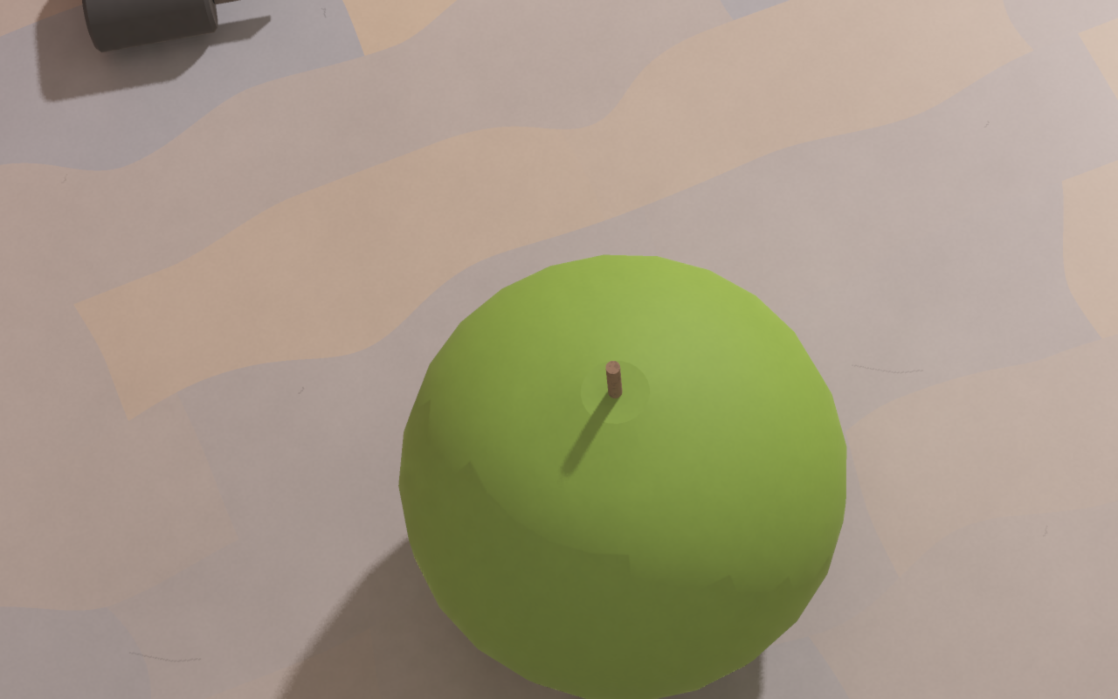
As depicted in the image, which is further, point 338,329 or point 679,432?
point 338,329

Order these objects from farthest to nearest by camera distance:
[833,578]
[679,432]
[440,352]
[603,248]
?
[603,248], [833,578], [440,352], [679,432]

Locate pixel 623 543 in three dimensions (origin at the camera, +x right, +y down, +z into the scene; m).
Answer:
(0.011, 0.033, 0.416)

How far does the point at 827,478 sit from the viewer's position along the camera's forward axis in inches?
17.12

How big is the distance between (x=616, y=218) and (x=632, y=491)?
0.395 ft

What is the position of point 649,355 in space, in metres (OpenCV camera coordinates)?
(0.016, 0.001, 0.424)

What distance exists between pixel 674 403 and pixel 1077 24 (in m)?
0.172

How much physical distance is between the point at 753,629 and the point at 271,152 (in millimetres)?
171

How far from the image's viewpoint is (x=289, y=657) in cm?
48.5

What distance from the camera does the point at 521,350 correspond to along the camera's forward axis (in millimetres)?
429

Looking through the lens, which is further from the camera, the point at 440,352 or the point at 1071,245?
the point at 1071,245

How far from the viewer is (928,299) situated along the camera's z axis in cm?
51.1

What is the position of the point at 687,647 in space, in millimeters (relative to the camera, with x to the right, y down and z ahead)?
(23, 53, 427)

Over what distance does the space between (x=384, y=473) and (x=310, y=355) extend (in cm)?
3.2

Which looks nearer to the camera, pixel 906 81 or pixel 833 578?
pixel 833 578

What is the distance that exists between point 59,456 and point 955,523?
18.6cm

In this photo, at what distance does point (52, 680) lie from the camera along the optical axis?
486 mm

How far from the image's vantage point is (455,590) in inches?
17.14

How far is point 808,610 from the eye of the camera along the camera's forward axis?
0.483 metres

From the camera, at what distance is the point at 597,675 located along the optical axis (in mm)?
433

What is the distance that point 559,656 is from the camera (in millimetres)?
430

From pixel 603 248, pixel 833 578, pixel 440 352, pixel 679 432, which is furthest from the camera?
pixel 603 248

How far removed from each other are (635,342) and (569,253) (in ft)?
0.320
